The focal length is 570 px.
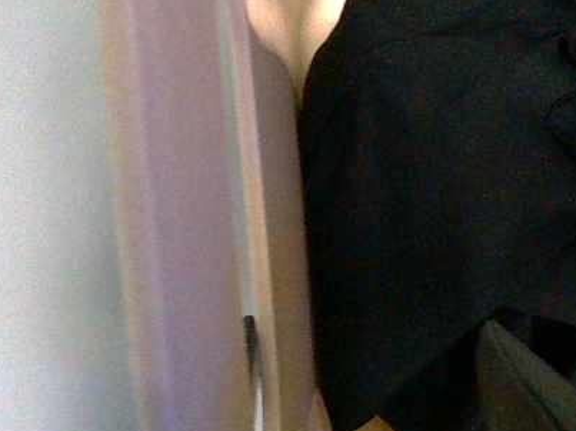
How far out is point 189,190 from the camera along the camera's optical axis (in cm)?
7.9

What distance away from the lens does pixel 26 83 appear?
0.27 meters

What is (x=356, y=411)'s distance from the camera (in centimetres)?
20.2

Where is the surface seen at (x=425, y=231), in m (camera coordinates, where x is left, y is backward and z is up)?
(-0.050, -0.208, -0.006)

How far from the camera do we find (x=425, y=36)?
8.71 inches

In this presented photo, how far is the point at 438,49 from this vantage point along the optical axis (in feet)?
0.72

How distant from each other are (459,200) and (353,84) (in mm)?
58

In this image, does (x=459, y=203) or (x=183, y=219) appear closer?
(x=183, y=219)

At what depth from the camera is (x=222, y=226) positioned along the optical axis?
3.77 inches

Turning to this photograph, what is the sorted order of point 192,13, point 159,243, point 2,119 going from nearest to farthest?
point 159,243 < point 192,13 < point 2,119

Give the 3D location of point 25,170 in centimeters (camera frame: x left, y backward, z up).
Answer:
(12.3, -27.1, 2.1)

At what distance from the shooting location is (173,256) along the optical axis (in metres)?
0.07

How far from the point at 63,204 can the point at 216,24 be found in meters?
0.19

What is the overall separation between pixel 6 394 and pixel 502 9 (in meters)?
0.28

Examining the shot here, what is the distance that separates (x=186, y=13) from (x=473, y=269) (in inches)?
6.01

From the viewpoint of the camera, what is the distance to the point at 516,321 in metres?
0.21

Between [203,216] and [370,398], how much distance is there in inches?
5.48

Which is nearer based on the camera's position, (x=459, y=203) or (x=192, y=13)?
(x=192, y=13)

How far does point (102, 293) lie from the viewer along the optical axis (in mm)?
271

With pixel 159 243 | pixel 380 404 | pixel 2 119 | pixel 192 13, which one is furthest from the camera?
pixel 2 119

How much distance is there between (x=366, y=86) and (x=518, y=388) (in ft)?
0.49

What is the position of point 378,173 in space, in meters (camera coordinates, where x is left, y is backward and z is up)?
(-0.034, -0.212, 0.016)

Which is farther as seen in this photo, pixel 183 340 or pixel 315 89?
pixel 315 89
